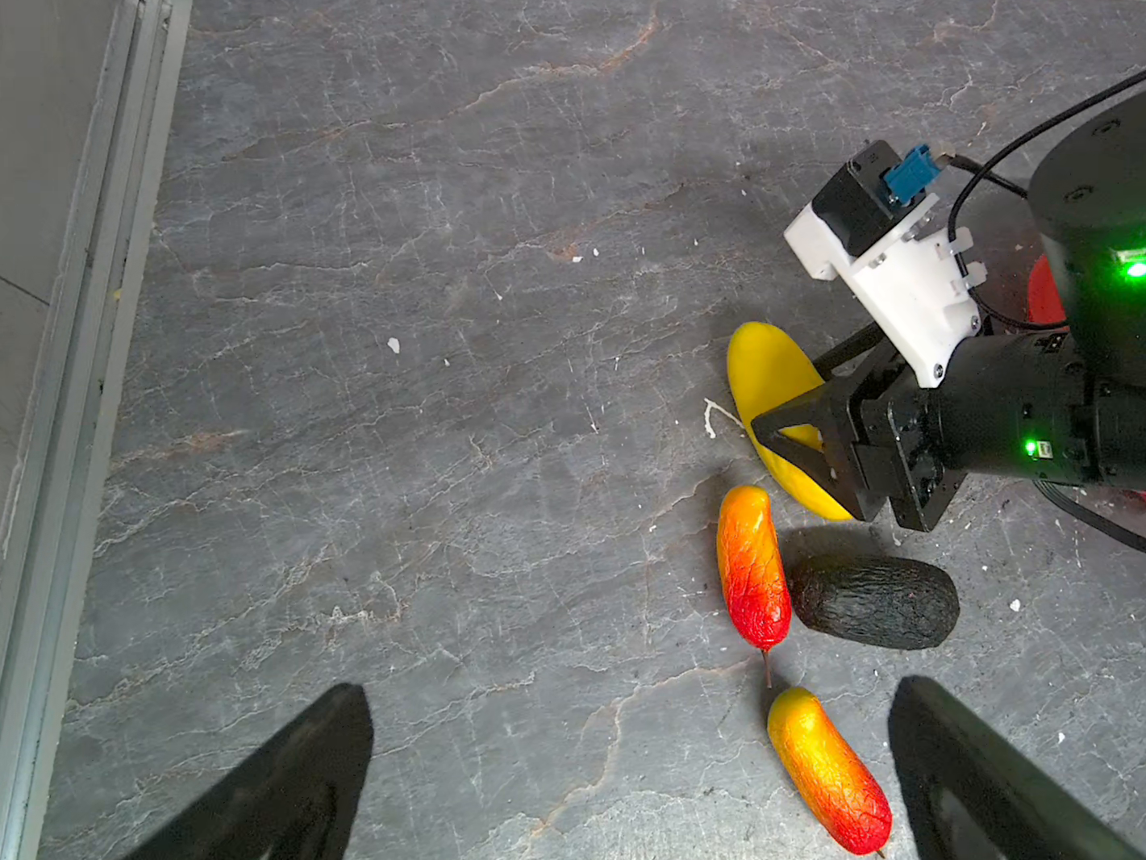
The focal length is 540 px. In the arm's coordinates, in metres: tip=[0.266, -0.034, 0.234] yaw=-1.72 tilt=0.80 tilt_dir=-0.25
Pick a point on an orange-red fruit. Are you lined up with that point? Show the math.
Orange-red fruit: at (846, 799)
Spot straight below the gripper: (582, 651)
Error right in the image ≈ 0.135 m
Error up in the image ≈ -0.066 m
Image right, in the arm's axes = (cos(yaw), sin(yaw)) = (cos(-1.72), sin(-1.72)) = (-0.149, -0.989)
Image up, in the arm's axes = (-sin(yaw), cos(yaw)) = (0.989, -0.149)
Move = error right × image right + error up × image up = 0.135 × (-0.149, -0.989) + (-0.066) × (0.989, -0.149) = (-0.085, -0.124) m
New position = tip + move = (0.266, -0.034) + (-0.085, -0.124) = (0.181, -0.158) m
Length of the move = √((-0.085)² + (-0.124)²) = 0.150 m
Lined up (within 0.02 m)? 0.150 ≥ 0.02, so no
